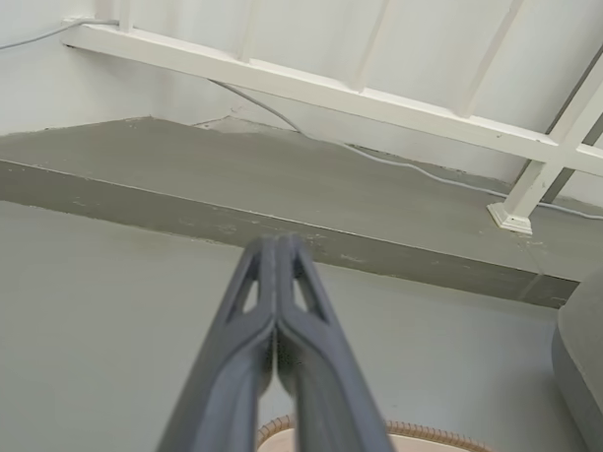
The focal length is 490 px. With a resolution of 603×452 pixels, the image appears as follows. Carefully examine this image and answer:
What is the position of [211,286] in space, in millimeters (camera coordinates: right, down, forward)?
(-133, 89, 703)

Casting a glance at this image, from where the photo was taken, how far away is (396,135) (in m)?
1.066

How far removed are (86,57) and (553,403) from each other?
2.911ft

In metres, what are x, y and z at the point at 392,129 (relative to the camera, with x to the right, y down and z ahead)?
(0.194, -0.209, 1.058)

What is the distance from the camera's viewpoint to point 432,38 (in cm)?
98.1

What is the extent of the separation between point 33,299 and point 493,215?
831mm

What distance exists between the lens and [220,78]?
2.461ft

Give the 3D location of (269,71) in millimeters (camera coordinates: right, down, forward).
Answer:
(-51, -243, 752)

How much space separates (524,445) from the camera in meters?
0.656

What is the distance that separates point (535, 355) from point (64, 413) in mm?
705

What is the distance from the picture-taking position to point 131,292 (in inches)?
25.52

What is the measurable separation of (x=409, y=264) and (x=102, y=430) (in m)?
0.544

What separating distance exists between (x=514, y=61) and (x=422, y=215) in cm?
40.1

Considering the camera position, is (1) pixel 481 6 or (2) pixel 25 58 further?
(1) pixel 481 6

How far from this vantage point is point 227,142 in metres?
0.918

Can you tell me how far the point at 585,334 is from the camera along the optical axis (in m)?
0.653

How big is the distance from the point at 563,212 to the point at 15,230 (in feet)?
3.557

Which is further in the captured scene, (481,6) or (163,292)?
(481,6)

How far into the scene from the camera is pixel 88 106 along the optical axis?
799 millimetres

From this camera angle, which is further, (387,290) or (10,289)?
(387,290)

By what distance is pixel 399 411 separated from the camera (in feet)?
2.087
